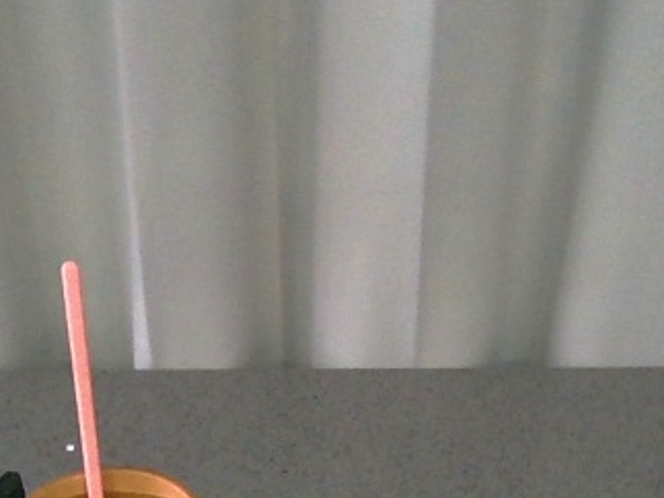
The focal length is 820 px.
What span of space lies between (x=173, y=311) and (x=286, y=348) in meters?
0.105

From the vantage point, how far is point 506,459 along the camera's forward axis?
55.8 centimetres

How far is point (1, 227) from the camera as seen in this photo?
602 millimetres

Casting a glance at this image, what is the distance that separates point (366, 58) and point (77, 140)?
217 millimetres

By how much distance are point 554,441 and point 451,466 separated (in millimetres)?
81

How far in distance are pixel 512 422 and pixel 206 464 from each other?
0.730 ft

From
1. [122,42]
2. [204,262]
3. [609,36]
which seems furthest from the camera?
[204,262]

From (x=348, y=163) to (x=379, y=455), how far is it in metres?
0.206

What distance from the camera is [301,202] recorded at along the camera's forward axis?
0.617 m

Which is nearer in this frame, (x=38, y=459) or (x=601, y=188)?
(x=38, y=459)

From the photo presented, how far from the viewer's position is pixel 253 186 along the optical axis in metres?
0.599

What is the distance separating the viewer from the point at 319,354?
2.184 feet

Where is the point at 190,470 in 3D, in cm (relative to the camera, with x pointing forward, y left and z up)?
(53.6, 9.5, -14.8)

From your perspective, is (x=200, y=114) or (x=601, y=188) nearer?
(x=200, y=114)

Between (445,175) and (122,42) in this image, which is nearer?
(122,42)

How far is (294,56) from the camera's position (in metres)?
0.571

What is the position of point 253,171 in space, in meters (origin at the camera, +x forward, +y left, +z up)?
(0.594, 0.057, 0.055)

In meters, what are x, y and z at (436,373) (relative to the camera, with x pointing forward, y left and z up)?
(0.650, -0.082, -0.099)

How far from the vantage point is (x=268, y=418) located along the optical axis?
591 mm

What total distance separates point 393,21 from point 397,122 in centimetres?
6.6

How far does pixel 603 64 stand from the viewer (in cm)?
58.0

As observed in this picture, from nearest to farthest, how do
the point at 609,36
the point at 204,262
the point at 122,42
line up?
1. the point at 122,42
2. the point at 609,36
3. the point at 204,262

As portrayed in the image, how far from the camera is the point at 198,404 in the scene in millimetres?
604
